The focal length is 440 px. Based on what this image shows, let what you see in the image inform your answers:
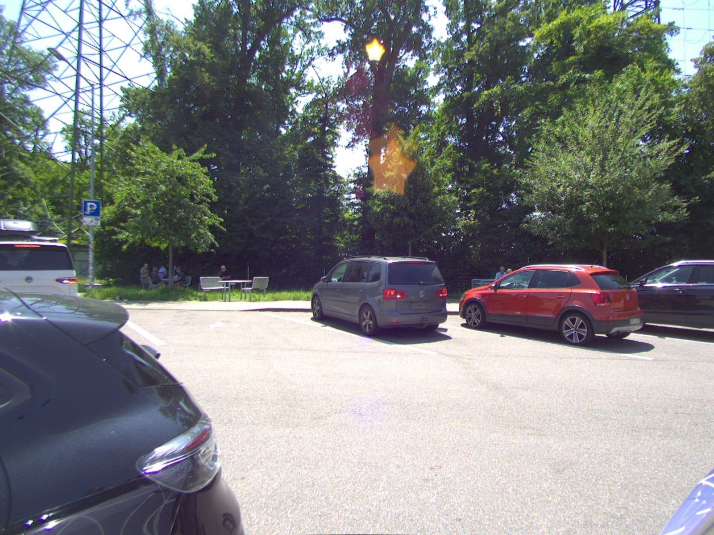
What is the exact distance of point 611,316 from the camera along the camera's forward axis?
7.89m

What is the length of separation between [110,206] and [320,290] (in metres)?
25.3

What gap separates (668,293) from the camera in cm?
948

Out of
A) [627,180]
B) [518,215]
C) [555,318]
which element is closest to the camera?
[555,318]

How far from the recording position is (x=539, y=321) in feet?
29.3

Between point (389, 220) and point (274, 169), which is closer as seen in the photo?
point (389, 220)

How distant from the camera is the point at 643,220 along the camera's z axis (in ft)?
55.7

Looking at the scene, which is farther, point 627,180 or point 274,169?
point 274,169

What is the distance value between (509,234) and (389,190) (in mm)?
8937

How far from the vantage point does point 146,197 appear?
17305 mm

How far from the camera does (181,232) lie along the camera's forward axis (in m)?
17.7

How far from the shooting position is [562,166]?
18368 mm

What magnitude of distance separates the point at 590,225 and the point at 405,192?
25.0ft

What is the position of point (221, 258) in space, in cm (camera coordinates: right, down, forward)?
(-874, -54, 2864)

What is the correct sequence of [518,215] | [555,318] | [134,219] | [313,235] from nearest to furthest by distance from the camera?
[555,318]
[134,219]
[518,215]
[313,235]

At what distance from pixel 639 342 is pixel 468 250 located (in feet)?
57.5

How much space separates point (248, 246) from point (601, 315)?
75.5ft

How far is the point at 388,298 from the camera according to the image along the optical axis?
8669mm

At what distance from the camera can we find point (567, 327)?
8451 millimetres

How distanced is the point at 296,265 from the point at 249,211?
4.27m

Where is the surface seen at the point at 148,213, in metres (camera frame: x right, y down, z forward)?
(-8.20, -2.06, 17.47)

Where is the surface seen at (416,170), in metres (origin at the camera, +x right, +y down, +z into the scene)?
(2.49, -3.90, 18.51)

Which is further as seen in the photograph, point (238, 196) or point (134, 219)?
point (238, 196)
